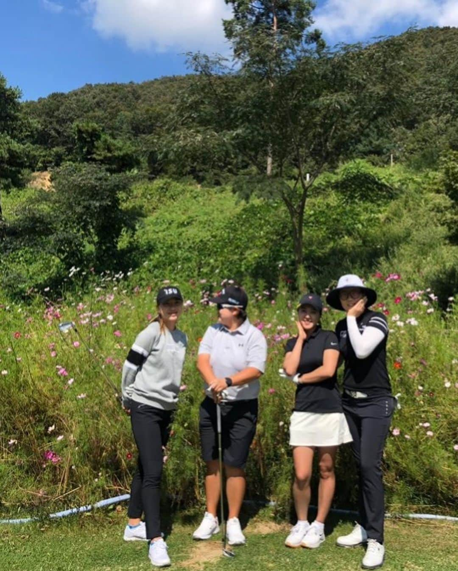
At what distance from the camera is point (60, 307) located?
7457 mm

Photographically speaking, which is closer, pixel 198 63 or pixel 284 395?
pixel 284 395

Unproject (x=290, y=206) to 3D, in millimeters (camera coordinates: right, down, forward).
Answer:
(1044, -1342, 8391)

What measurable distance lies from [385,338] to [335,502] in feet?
4.99

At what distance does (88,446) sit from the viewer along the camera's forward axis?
12.8ft

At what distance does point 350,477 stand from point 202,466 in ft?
3.62

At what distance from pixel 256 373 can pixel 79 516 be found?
1.78 meters

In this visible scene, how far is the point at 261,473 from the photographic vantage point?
378cm

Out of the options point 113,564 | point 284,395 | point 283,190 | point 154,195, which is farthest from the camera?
point 154,195

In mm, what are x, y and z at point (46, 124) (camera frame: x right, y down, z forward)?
(-17689, -15650, 48156)

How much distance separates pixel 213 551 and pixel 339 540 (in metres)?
0.78

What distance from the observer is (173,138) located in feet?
24.0

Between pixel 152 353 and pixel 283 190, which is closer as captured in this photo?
pixel 152 353

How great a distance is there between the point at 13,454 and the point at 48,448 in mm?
336

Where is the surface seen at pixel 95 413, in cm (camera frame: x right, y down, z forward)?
(-109, 104, 404)

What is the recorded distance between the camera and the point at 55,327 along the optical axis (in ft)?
19.4

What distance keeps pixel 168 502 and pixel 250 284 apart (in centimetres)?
447

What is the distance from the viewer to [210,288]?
855cm

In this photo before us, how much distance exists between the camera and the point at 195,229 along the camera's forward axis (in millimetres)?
13430

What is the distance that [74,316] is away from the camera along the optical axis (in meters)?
6.54

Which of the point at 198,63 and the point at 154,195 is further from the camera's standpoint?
the point at 154,195

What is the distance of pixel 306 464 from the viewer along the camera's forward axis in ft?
10.1

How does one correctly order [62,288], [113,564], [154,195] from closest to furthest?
[113,564] < [62,288] < [154,195]
